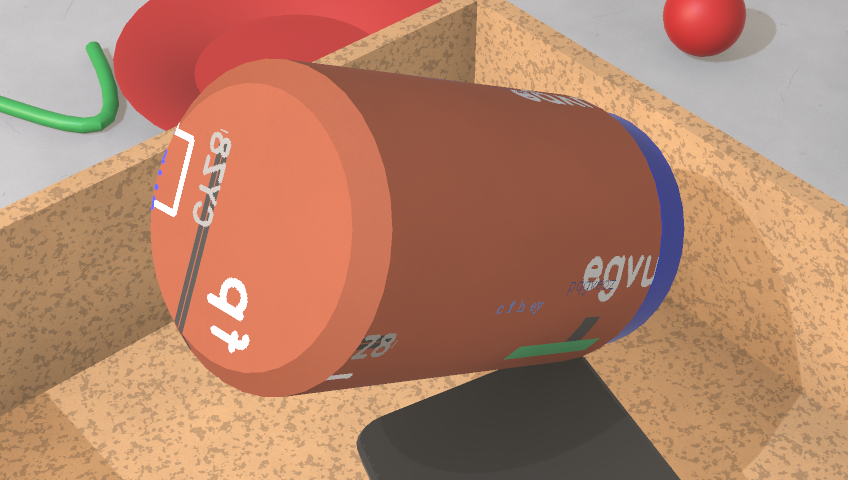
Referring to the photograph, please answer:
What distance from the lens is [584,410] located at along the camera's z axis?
1.310ft

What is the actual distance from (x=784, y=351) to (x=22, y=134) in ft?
1.018

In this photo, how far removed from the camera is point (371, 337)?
31.4 centimetres

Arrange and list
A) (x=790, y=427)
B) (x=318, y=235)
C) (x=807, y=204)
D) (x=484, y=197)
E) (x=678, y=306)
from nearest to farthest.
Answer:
(x=318, y=235)
(x=484, y=197)
(x=807, y=204)
(x=790, y=427)
(x=678, y=306)

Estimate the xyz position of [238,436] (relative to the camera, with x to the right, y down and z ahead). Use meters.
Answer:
(-0.059, 0.063, 0.461)

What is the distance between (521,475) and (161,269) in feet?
0.364

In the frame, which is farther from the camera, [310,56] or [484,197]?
[310,56]

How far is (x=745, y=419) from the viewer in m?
0.467

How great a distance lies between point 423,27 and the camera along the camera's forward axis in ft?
1.663

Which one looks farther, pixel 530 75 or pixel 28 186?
pixel 28 186

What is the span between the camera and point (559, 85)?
0.504 m

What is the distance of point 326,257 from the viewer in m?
0.311

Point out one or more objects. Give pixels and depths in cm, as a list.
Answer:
- jar (404, 227): 31.0 cm

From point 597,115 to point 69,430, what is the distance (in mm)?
198

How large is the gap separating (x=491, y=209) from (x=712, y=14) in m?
0.297

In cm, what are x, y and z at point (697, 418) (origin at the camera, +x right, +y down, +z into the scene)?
(8.9, 5.8, 46.7)

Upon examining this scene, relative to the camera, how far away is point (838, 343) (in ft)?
1.485

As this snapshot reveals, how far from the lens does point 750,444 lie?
0.459 meters
